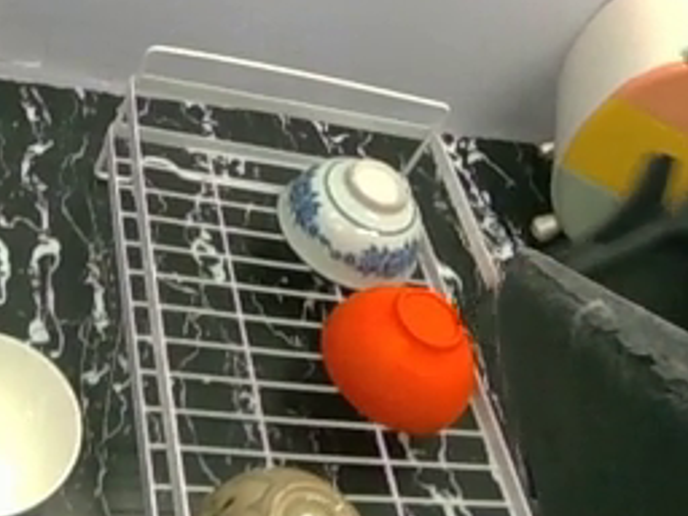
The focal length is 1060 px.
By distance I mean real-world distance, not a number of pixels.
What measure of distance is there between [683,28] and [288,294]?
394 millimetres

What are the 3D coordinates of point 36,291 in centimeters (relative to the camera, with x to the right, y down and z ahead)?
(-21.5, 2.4, 72.6)

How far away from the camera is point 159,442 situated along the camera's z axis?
699mm

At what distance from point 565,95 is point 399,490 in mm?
418

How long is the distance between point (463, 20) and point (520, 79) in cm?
11.1

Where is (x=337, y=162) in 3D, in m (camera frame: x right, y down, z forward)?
(-0.006, -0.074, 0.813)

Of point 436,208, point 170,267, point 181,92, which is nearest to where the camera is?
point 170,267

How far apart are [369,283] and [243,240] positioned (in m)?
0.113

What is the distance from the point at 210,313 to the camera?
78.4 cm

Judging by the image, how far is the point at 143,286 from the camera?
0.772m

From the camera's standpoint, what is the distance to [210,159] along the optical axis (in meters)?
0.887

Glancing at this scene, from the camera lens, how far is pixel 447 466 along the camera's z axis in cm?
79.2

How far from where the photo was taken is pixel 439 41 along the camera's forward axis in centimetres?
97.7

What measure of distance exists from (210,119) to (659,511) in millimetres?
844

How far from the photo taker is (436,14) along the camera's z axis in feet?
3.122

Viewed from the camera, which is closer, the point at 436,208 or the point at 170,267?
the point at 170,267

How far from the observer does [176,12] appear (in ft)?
2.843

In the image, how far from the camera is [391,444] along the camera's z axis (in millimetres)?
783

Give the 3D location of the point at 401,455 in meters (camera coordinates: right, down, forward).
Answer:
(0.038, 0.138, 0.783)

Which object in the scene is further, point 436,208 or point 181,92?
point 436,208

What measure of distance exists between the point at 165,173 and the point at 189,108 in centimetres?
9.2

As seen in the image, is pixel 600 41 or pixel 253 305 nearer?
pixel 253 305

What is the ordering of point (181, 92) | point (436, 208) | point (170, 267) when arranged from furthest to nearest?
1. point (436, 208)
2. point (181, 92)
3. point (170, 267)
